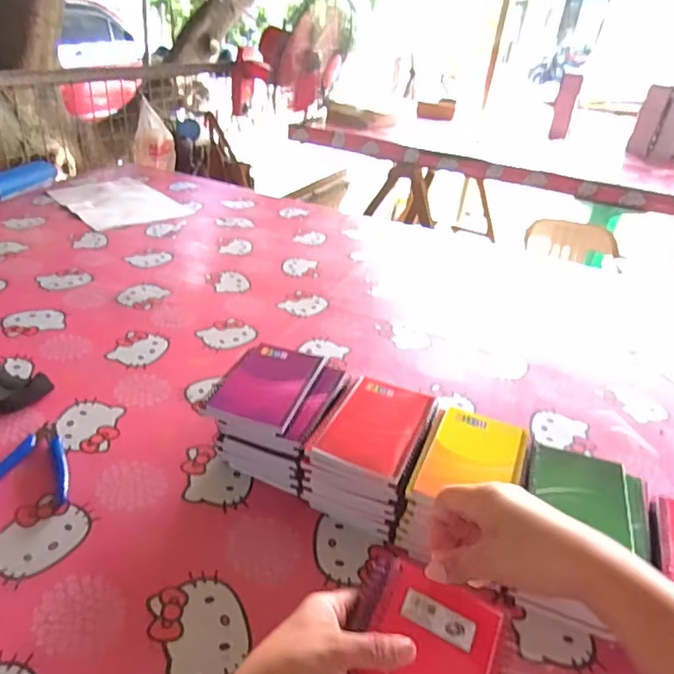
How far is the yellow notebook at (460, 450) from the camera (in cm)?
49.1
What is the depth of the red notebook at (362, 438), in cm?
51.8
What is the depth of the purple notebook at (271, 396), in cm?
56.5
